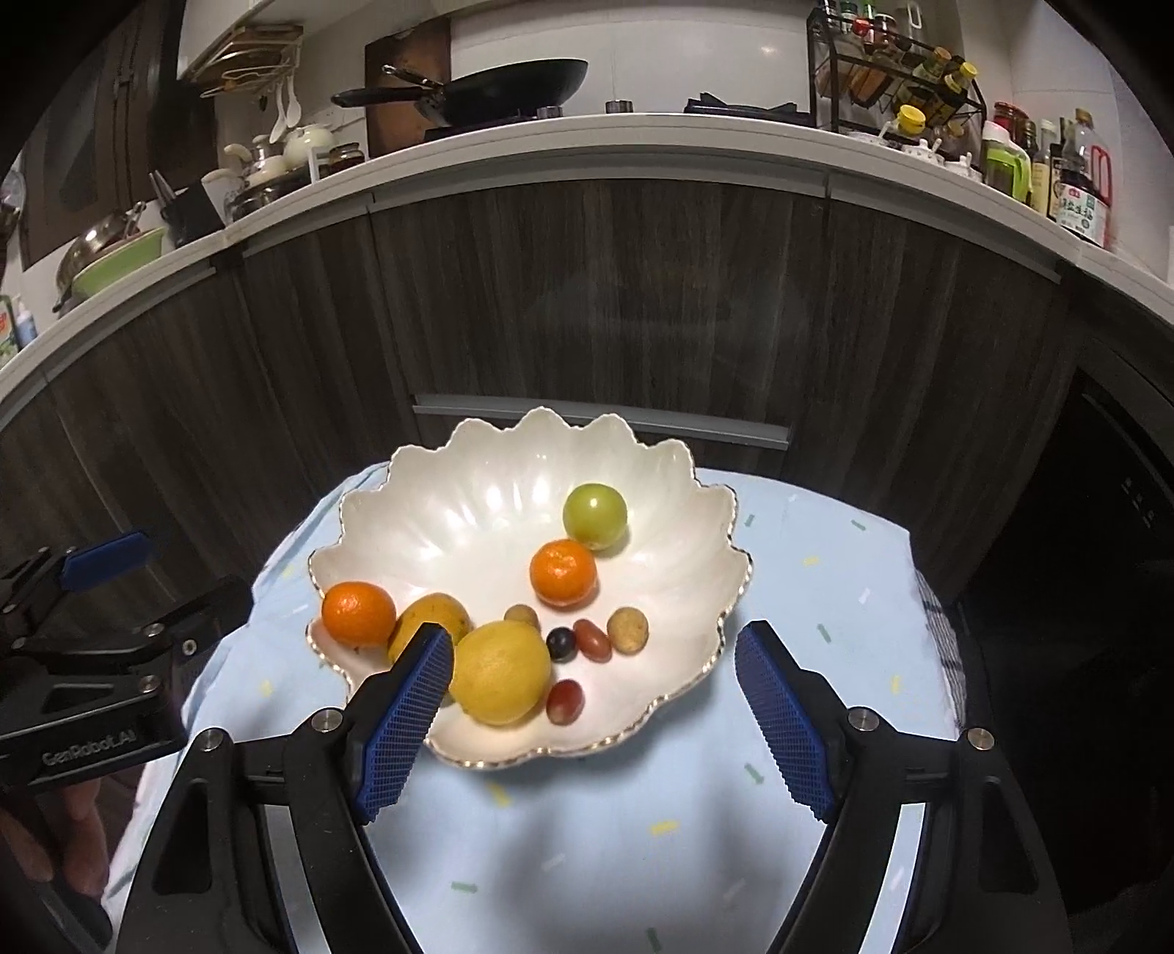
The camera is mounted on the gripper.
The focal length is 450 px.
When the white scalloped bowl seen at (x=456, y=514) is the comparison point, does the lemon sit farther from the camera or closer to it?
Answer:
Closer.
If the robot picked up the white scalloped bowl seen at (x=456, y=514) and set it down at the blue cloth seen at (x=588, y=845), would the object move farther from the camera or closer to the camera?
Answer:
Closer.
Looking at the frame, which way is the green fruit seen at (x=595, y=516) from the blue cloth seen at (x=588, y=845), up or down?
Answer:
Up.
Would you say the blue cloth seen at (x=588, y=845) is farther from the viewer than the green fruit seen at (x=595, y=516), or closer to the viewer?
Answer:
Closer.
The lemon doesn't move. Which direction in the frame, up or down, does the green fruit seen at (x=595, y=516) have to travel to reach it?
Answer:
Down.
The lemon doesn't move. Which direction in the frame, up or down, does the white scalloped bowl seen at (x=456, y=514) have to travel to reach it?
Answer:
Down.
